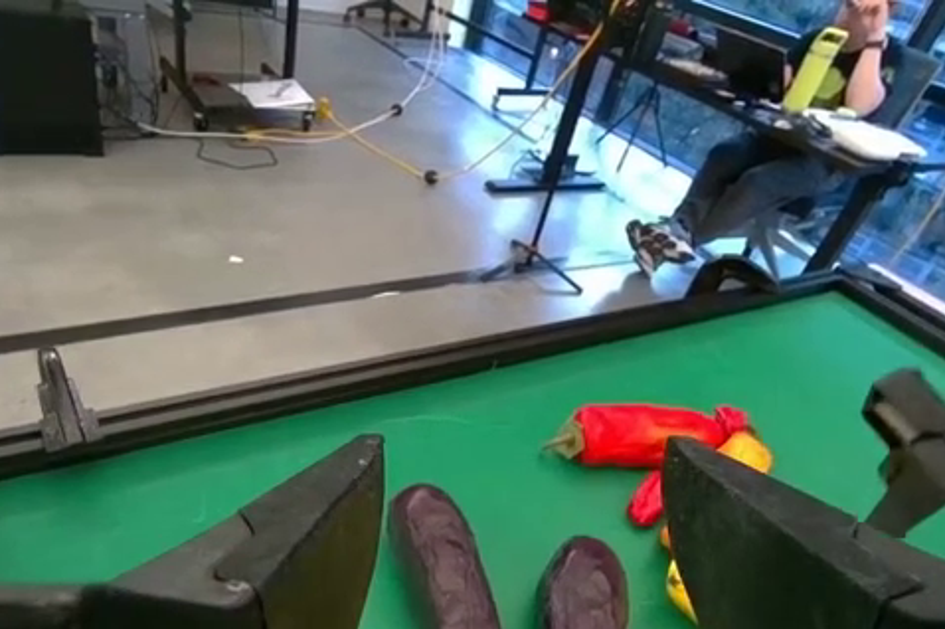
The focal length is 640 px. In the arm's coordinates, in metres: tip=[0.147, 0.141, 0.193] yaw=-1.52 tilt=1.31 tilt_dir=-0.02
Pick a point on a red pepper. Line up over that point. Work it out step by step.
Red pepper: at (625, 432)
Going straight down, the gripper lands: below the picture
Gap right in the picture ≈ 0.138 m
Gap up in the picture ≈ 0.221 m
Picture right, in the arm's axes = (cos(yaw), sin(yaw)) = (cos(-1.52), sin(-1.52)) = (0.051, -0.999)
Picture up, in the arm's axes = (-sin(yaw), cos(yaw)) = (0.999, 0.051)
Move = gap right · picture right + gap up · picture up = 0.138 · (0.051, -0.999) + 0.221 · (0.999, 0.051) = (0.228, -0.127) m
Goal = tip + move = (0.147, 0.141) + (0.228, -0.127) = (0.375, 0.014) m
Length of the move = √(0.228² + (-0.127)²) = 0.261 m
Already lined up (within 0.02 m)? 0.261 ≥ 0.02, so no
